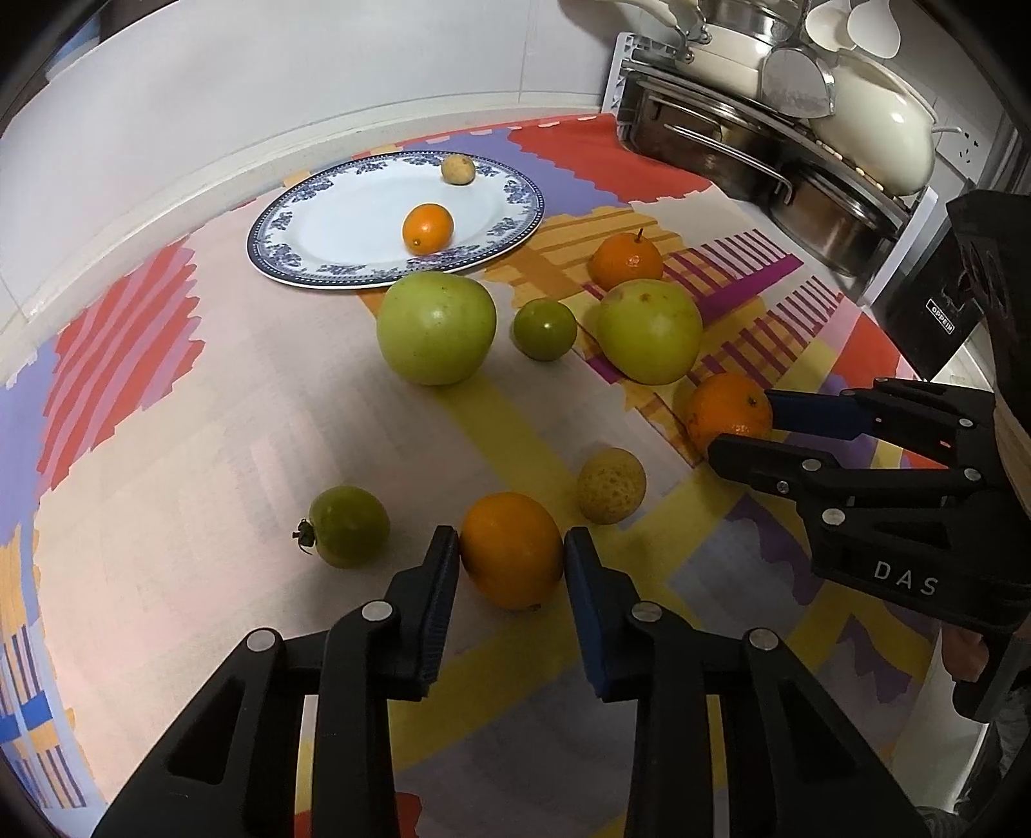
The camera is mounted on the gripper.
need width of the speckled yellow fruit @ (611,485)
approximately 26 mm
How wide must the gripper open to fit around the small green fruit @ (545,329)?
approximately 30 mm
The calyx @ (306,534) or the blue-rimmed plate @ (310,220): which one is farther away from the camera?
the blue-rimmed plate
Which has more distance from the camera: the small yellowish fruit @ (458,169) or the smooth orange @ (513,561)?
the small yellowish fruit
